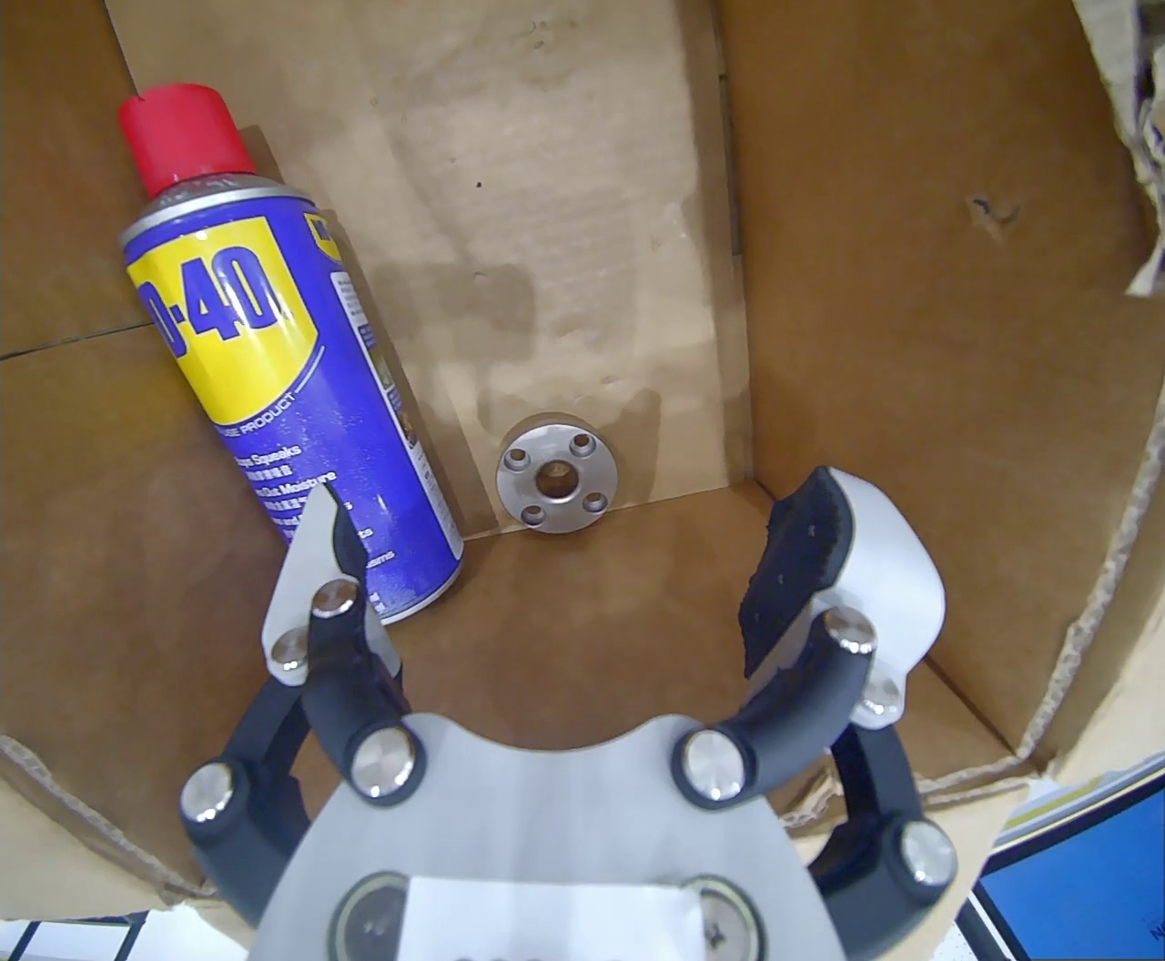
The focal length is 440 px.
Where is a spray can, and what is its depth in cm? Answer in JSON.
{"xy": [283, 364], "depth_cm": 13.7}
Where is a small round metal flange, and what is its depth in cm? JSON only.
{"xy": [555, 483], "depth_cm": 20.5}
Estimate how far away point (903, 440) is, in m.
0.109
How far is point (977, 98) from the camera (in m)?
0.065
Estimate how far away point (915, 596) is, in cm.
6.9
